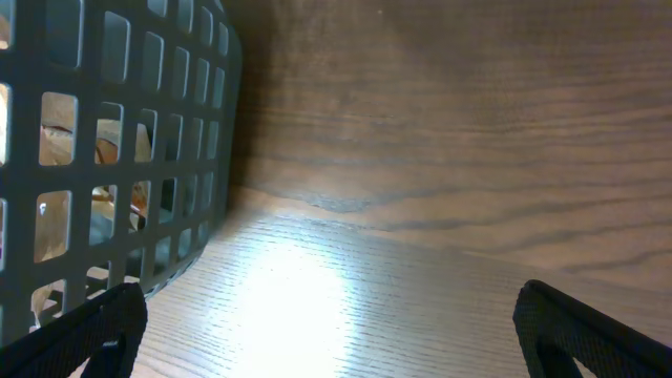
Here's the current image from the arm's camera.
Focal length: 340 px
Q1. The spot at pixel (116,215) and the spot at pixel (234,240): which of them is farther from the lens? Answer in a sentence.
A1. Between the spot at pixel (116,215) and the spot at pixel (234,240), the one lying at greater depth is the spot at pixel (234,240).

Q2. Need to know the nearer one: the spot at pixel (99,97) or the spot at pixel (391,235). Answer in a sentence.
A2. In the comparison between the spot at pixel (99,97) and the spot at pixel (391,235), the closer to the camera is the spot at pixel (99,97).

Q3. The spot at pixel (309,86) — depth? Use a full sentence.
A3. The distance between the camera and the spot at pixel (309,86) comes out to 27.1 centimeters.

